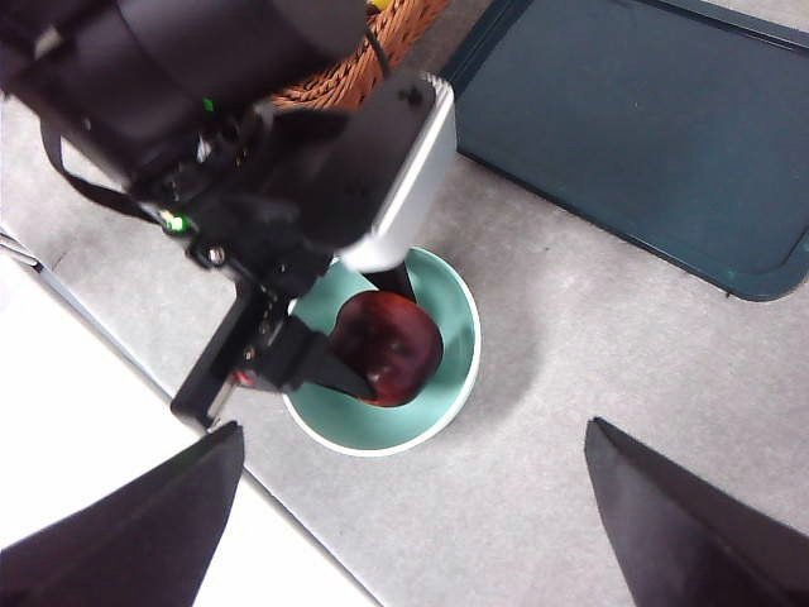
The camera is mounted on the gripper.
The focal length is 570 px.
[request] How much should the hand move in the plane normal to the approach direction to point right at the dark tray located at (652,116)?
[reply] Right 149 mm and up 50 mm.
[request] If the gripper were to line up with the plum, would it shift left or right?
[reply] Left.
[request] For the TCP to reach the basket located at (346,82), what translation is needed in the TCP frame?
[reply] Left 44 mm, up 71 mm and forward 289 mm.
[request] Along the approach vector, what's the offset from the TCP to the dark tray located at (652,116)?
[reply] Approx. 273 mm.
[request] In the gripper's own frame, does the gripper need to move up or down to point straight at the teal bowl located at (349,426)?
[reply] Down.
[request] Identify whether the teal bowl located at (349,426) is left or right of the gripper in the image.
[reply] Left.
